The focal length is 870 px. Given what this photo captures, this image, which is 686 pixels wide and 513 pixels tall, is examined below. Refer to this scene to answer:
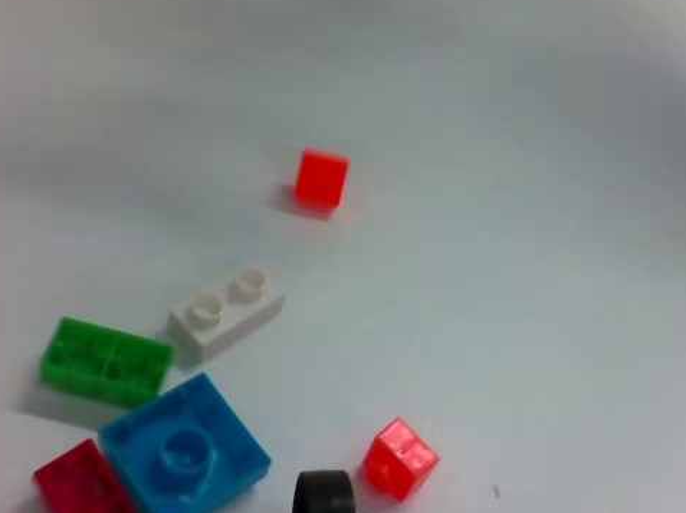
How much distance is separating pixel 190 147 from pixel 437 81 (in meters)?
0.109

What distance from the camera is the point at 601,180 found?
0.337 meters

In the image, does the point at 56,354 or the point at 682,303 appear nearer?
the point at 56,354

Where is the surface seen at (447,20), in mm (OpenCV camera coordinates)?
(45, -101, 382)

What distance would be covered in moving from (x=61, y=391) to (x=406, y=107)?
17.4cm

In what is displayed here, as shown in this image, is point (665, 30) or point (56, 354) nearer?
point (56, 354)

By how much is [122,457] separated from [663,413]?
0.164m

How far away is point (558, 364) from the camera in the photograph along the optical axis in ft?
0.913

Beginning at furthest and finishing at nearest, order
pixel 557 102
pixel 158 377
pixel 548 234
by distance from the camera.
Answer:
pixel 557 102, pixel 548 234, pixel 158 377

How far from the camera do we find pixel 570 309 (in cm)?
29.3

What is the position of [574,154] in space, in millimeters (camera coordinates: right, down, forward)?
(89, -39, 343)

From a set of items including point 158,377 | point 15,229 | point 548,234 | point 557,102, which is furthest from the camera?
point 557,102

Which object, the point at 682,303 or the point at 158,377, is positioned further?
the point at 682,303

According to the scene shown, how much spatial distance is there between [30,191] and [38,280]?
0.117 ft

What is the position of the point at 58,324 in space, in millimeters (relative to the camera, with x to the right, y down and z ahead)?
(-79, 19, 241)

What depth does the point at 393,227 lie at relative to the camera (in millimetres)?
301

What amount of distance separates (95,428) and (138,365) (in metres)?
0.020

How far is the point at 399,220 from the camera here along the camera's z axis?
11.97 inches

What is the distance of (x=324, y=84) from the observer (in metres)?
0.341

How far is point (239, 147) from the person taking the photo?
1.019ft

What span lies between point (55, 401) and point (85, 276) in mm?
44

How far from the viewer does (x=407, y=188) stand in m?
0.314

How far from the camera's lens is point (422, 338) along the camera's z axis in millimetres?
274
